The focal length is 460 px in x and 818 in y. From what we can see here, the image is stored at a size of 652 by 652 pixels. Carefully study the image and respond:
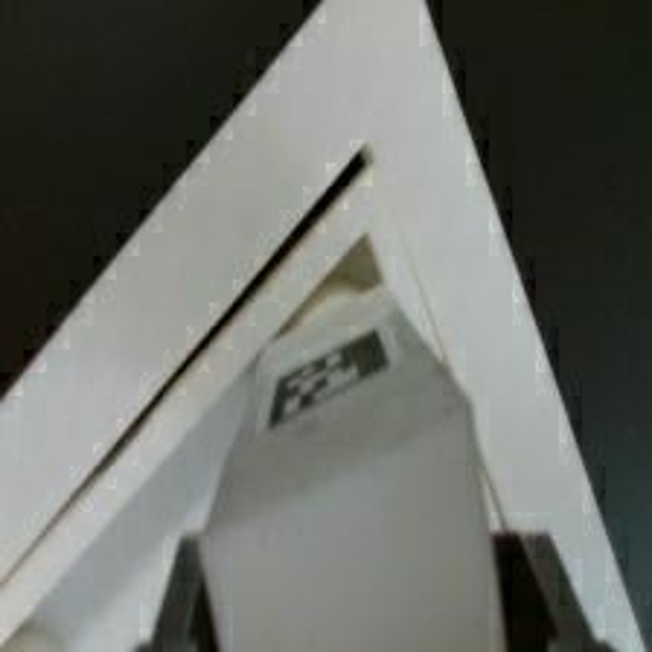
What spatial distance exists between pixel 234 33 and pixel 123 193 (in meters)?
0.041

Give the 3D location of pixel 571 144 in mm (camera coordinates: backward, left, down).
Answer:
(-136, -71, -29)

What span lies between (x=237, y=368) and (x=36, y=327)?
0.069 m

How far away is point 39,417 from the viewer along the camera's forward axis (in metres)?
0.111

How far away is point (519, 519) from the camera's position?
11.6 centimetres

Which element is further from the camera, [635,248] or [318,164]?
[635,248]

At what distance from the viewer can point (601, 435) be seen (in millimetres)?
147

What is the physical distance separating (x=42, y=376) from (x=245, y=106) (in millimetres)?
60

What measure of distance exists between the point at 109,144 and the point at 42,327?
3.7 cm

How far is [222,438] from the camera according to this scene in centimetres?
13.9

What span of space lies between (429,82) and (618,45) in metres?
0.070

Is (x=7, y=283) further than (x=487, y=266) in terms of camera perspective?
Yes

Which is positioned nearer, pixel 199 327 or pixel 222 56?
pixel 199 327

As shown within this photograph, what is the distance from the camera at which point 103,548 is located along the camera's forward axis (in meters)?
0.141

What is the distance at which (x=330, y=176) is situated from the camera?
10.7 cm

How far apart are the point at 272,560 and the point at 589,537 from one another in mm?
94

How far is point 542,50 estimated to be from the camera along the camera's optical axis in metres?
0.133

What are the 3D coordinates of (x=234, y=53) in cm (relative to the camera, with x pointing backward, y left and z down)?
(-13.0, 2.7, -4.3)

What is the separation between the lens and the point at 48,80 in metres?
0.128

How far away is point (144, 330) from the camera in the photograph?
0.109 meters

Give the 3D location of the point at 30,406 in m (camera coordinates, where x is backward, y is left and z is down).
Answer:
(-0.110, 0.072, 0.011)
